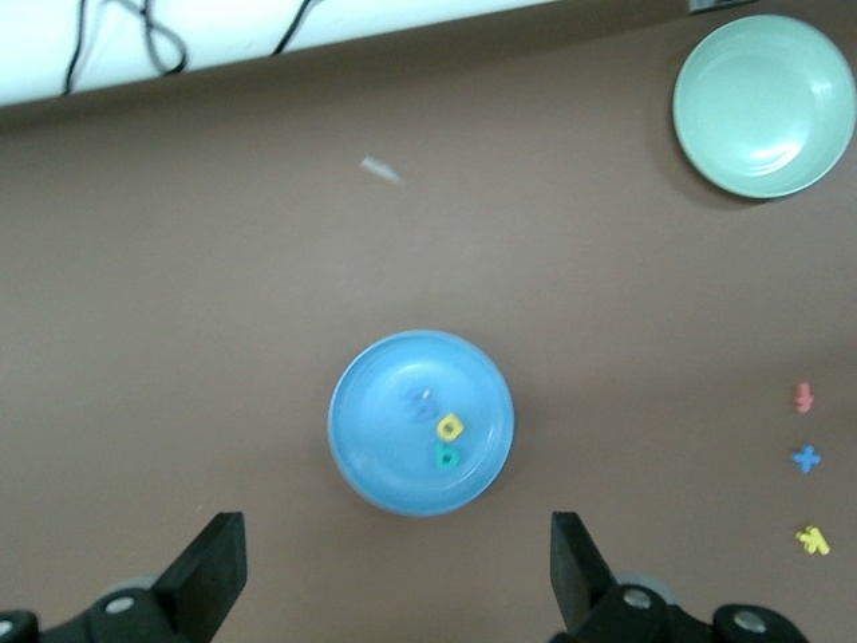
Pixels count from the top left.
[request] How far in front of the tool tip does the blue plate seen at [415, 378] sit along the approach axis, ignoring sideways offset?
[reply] about 410mm
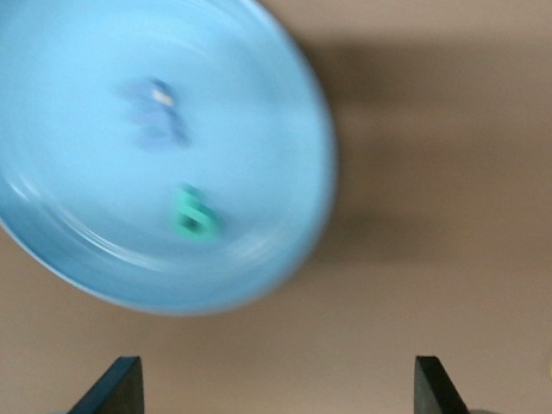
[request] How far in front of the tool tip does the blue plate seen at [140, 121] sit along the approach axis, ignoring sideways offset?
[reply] about 96mm
